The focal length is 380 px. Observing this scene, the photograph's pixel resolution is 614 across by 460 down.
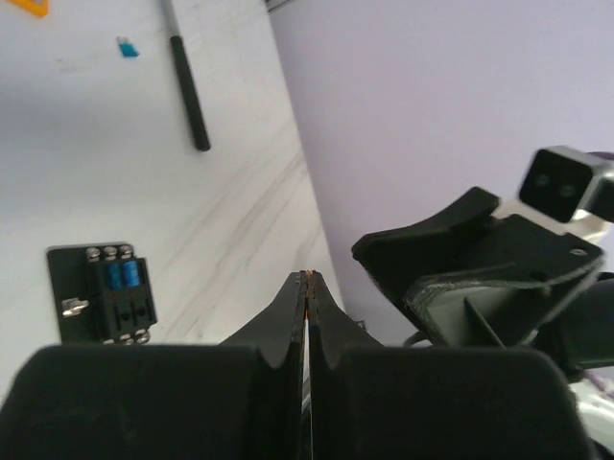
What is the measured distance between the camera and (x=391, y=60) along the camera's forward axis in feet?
2.259

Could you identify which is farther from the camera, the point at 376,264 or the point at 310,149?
the point at 310,149

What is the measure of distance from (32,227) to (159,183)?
0.438 feet

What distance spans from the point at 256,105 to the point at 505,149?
1.420 feet

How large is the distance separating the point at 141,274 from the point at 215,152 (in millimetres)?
217

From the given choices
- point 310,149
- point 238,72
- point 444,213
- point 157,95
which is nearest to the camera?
point 444,213

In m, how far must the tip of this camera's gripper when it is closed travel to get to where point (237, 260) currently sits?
0.326

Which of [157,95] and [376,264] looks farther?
[157,95]

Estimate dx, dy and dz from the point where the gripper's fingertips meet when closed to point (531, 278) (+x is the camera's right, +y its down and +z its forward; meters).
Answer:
(0.127, 0.007, 0.049)

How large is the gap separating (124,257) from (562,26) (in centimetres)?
72.1

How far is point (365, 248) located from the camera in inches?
7.88

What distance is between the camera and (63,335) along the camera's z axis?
257 mm

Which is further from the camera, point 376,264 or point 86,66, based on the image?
point 86,66

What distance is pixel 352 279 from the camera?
0.785 metres

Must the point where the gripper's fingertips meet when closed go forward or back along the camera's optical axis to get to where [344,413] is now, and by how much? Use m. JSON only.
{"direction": "back", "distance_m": 0.117}

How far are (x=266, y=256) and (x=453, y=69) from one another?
0.468 m

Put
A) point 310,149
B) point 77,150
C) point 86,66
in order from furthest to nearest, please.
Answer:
1. point 310,149
2. point 86,66
3. point 77,150

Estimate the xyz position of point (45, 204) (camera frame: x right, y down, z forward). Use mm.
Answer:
(-189, -20, 268)

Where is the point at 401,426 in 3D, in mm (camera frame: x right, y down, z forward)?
(7, 15, 29)

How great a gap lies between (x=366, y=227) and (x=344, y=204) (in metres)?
0.062

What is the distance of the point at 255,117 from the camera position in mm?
597

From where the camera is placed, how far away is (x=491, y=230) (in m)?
0.249

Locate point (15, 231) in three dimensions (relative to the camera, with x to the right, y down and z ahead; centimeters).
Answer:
(-19.4, 0.0, 24.7)

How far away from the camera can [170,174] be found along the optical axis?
39.2 centimetres

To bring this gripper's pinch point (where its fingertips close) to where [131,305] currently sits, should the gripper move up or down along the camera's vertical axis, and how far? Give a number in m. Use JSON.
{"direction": "down", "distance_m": 0.040}

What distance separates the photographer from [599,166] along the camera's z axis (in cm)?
22.6

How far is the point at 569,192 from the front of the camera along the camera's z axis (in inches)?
9.36
